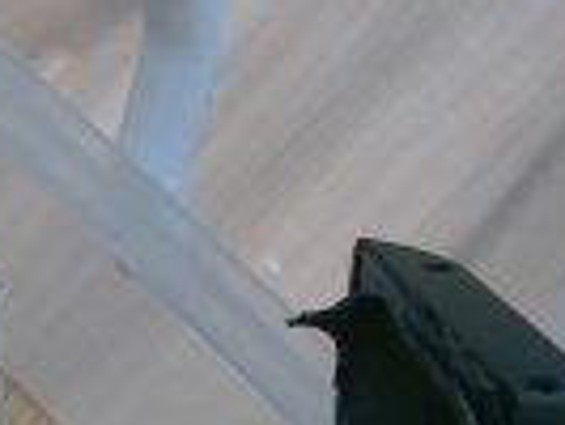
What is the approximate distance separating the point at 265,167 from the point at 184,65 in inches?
5.63

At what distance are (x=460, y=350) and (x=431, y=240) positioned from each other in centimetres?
19.5

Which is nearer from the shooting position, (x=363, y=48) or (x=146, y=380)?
(x=146, y=380)

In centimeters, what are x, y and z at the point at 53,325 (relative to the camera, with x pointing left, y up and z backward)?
(5.0, -2.4, -19.7)

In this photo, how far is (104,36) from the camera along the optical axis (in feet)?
0.880

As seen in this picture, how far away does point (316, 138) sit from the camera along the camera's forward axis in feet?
0.927

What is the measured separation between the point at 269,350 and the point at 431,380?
38 mm

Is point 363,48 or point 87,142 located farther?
point 363,48

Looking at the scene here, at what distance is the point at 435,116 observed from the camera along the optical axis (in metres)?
0.306

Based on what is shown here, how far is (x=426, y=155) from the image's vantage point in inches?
11.69

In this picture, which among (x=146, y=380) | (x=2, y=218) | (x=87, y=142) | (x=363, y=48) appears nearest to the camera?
(x=87, y=142)

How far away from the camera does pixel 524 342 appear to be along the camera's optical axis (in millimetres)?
91

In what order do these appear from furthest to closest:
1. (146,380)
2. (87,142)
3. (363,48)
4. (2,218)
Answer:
(363,48), (146,380), (2,218), (87,142)

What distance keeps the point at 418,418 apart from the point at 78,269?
104mm

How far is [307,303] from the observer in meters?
0.255

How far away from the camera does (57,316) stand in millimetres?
194

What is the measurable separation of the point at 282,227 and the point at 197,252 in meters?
0.137

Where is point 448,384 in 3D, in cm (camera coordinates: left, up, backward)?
(-1.5, -1.6, -8.9)

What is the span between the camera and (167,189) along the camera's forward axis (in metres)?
0.130

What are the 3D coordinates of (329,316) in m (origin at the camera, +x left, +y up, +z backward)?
(-0.005, -0.013, -0.118)

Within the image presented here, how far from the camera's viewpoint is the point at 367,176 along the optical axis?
0.284 metres

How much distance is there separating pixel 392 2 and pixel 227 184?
0.318 feet
